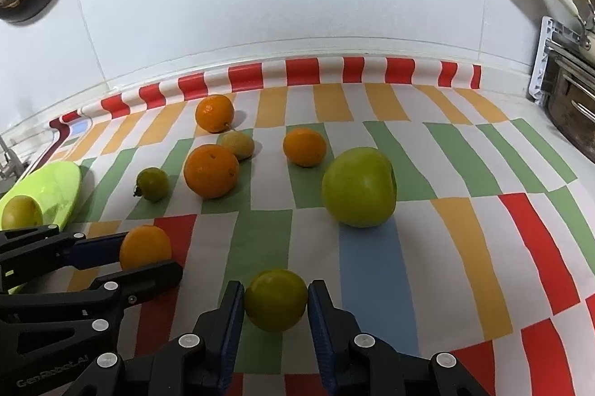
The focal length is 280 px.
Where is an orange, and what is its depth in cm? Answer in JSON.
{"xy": [209, 166], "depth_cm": 19.0}
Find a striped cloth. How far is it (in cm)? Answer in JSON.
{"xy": [498, 264], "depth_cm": 13.7}
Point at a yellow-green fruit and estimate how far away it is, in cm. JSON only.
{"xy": [275, 298], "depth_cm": 11.2}
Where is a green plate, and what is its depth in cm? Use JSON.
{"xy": [54, 185], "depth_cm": 24.9}
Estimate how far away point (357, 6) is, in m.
0.276
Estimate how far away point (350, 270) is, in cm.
15.4
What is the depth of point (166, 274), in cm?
14.3
